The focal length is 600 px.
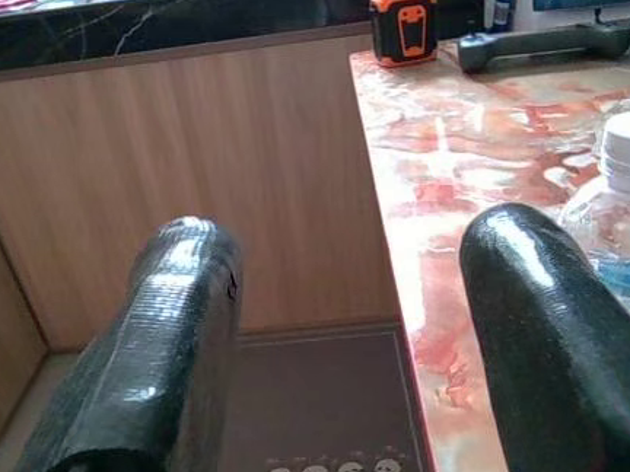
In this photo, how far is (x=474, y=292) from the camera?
106 millimetres

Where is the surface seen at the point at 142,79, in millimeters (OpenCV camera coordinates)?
(-333, -303, 1123)

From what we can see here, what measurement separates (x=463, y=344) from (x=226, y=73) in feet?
3.01

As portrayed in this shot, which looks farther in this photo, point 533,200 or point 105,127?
point 105,127

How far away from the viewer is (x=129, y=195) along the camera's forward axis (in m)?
1.25

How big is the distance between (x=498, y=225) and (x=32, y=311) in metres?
1.49

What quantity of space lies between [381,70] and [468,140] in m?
0.30

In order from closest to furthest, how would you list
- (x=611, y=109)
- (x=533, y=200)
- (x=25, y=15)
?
(x=533, y=200) → (x=611, y=109) → (x=25, y=15)

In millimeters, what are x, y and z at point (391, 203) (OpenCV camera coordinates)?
(60, -26, 458)

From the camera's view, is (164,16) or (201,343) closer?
(201,343)

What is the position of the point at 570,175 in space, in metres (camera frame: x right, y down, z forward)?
(0.202, -0.048, 0.460)

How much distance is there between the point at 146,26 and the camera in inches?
42.34

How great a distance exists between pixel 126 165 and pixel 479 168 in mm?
899

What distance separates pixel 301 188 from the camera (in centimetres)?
122.9

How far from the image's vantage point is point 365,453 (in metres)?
1.13

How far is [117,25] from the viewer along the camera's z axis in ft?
3.52

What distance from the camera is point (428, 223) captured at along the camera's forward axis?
0.42 meters

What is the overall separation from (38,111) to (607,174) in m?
1.18

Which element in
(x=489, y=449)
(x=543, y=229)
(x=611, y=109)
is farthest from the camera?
(x=611, y=109)

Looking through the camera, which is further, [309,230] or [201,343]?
[309,230]

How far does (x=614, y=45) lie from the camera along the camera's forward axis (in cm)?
70.0

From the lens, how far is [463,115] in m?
0.61

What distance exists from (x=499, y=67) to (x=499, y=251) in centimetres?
71.4
